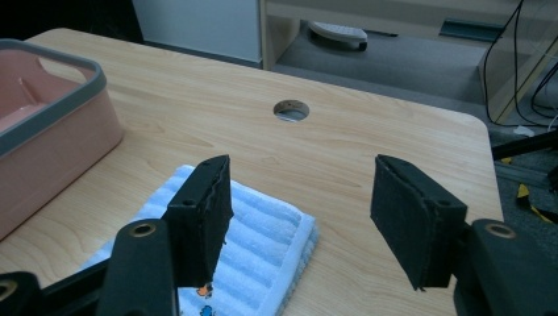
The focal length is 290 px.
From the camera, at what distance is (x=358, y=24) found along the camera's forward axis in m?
1.260

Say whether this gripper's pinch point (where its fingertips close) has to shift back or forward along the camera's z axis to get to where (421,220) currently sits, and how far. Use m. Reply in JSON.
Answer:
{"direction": "back", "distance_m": 0.041}

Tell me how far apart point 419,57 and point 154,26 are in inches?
61.03

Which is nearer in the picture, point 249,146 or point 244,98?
point 249,146

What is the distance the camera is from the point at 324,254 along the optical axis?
0.813 ft

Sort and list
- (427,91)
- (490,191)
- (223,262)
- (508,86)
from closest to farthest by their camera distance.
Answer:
(223,262), (490,191), (508,86), (427,91)

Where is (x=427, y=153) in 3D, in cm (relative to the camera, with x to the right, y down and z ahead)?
(17.5, -0.5, 33.6)

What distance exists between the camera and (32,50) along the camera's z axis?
338 millimetres

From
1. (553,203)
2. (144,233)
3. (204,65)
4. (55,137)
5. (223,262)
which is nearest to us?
(144,233)

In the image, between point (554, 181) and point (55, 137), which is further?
point (554, 181)

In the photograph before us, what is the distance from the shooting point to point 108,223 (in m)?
0.269

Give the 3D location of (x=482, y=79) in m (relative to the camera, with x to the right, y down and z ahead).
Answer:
(1.098, -0.420, 1.528)

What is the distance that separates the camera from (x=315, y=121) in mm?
375

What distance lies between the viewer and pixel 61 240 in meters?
0.256

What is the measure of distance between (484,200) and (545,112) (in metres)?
1.524

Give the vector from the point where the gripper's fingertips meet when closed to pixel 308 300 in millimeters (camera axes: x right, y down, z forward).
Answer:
(15, 105, 109)

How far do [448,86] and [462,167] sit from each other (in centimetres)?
142.8

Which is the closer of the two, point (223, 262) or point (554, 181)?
point (223, 262)

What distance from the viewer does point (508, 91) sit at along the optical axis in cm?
121.7

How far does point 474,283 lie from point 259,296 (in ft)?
0.577

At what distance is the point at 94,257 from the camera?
225mm

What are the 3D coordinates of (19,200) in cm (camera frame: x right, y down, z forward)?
(-23.4, 3.9, 25.6)

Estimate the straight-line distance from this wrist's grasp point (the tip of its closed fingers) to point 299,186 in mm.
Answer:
190

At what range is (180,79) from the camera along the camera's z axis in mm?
448

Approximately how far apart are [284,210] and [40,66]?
0.357 metres

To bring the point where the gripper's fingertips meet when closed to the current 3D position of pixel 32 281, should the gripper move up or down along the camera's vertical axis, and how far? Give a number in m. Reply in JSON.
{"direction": "down", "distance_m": 0.017}

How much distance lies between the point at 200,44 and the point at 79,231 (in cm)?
149.4
